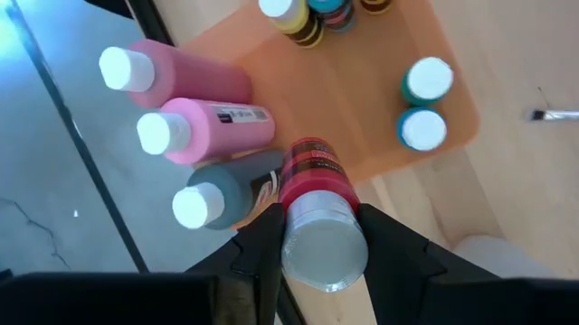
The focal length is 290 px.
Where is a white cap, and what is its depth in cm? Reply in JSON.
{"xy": [200, 199], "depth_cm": 18.9}
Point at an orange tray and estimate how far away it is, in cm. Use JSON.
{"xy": [327, 86], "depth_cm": 31.1}
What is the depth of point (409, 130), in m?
0.201
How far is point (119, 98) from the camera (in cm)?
145.3
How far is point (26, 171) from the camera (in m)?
1.739
